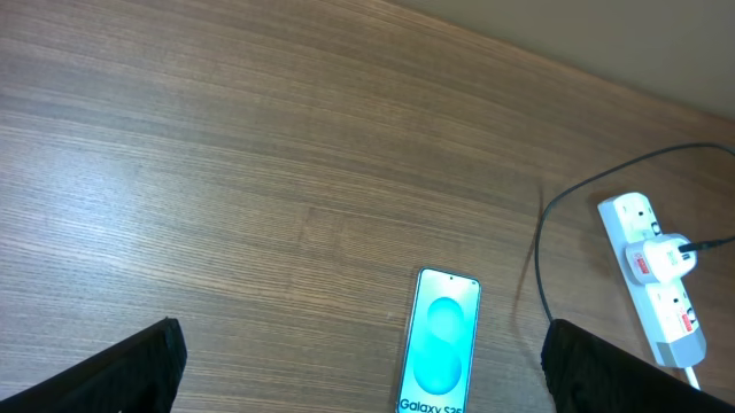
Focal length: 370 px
What's the camera's distance to point (162, 178)? Use a full sentence.
The range from the camera to point (162, 178) is 36.0 centimetres.
how much behind point (215, 375) is point (557, 23)
Use a full sentence.
From the viewpoint, point (557, 23) is farther than point (215, 375) by approximately 14.1 centimetres.
quick q: point (105, 20) farther from cam than point (626, 357)?
Yes.
Find the depth of point (469, 272). Use a full sentence.
Along the camera's viewing axis, point (469, 272) is 41.2 centimetres out.
What's the straight distance from point (105, 20) over to point (162, 178)? Use a full sentence.
The distance separating point (105, 20) and point (162, 178) is roughly 18.5 centimetres.
What's the camera's distance to point (671, 239)? Use a full sentence.
The camera sees point (671, 239) at a depth of 41.6 centimetres.
